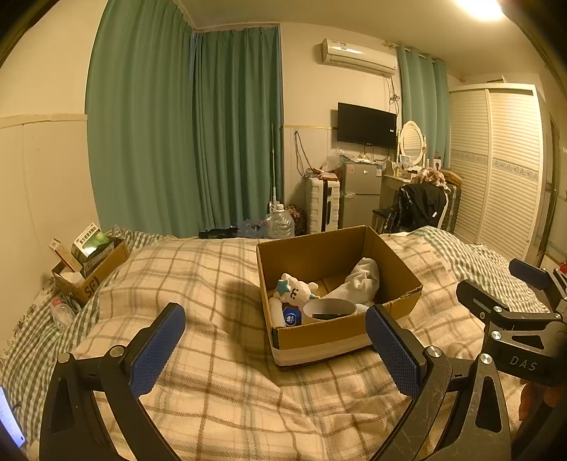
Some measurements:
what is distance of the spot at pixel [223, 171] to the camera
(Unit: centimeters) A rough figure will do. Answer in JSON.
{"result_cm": 222}
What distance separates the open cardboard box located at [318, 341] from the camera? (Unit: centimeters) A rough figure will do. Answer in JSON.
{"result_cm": 24}
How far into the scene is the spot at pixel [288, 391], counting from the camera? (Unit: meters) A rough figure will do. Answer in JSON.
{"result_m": 0.23}
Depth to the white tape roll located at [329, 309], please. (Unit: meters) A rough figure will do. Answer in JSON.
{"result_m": 0.33}
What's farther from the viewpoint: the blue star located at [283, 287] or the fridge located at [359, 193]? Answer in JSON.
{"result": "fridge"}
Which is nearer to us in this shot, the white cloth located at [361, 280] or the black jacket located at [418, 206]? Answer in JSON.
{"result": "white cloth"}
